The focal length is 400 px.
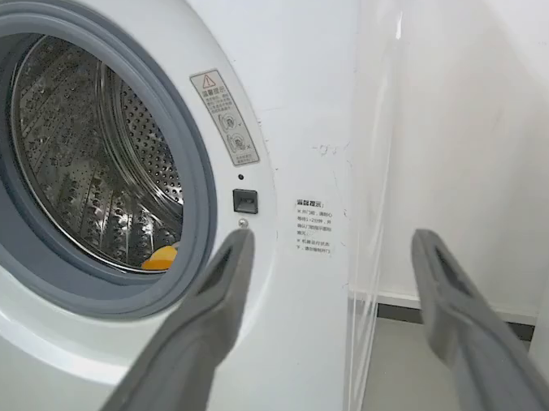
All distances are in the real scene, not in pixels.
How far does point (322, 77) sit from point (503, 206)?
63.5cm

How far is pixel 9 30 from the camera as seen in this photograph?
0.389 m

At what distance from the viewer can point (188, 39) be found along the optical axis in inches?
12.98

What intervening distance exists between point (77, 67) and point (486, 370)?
2.178ft

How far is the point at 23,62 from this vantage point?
0.496m

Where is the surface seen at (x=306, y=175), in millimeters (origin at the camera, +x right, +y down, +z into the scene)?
(26, -24, 315)

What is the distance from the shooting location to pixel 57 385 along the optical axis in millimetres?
542

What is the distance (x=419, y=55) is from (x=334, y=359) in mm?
585

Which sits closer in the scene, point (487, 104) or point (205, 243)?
point (205, 243)

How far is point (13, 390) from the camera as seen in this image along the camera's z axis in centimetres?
58.5

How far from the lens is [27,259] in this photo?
0.521m

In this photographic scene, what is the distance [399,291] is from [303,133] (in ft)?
2.362

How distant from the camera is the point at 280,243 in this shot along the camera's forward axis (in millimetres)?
345

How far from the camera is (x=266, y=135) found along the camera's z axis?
31.5 cm

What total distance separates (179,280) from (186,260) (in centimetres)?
3.0

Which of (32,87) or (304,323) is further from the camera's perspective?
(32,87)

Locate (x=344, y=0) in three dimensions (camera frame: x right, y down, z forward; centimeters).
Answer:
(4.6, -13.6, 26.2)

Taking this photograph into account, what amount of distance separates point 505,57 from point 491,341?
0.754 metres

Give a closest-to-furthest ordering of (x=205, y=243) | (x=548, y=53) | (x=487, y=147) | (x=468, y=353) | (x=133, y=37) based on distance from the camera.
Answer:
(x=468, y=353), (x=133, y=37), (x=205, y=243), (x=548, y=53), (x=487, y=147)

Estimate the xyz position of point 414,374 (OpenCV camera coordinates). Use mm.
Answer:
(291, 353, 790)

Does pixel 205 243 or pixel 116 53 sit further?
pixel 205 243

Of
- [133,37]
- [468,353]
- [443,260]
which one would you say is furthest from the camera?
[133,37]

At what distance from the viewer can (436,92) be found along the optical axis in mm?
726
